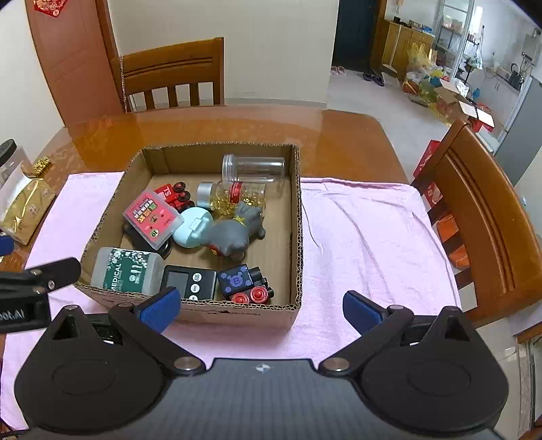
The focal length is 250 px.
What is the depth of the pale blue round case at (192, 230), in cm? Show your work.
True size ≈ 5.7 cm
Edge pixels: (186, 248), (200, 207)
Apparent size = √((200 - 186)² + (248 - 207)²) = 43 px
Depth = focal length · true size / apparent size = 250 · 5.7 / 43 = 33.1 cm
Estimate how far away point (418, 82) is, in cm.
243.7
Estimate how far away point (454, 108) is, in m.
1.957
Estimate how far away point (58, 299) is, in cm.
28.3
